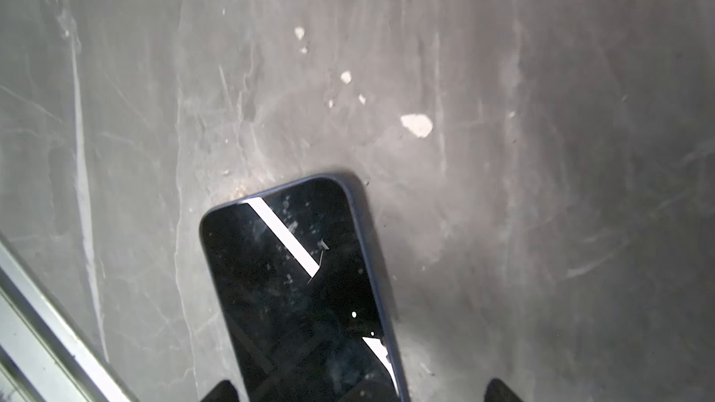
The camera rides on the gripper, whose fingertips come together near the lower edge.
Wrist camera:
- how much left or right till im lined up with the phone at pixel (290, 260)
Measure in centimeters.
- 2.7 cm to the left
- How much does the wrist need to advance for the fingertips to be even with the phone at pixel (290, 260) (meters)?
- Approx. 0.050 m
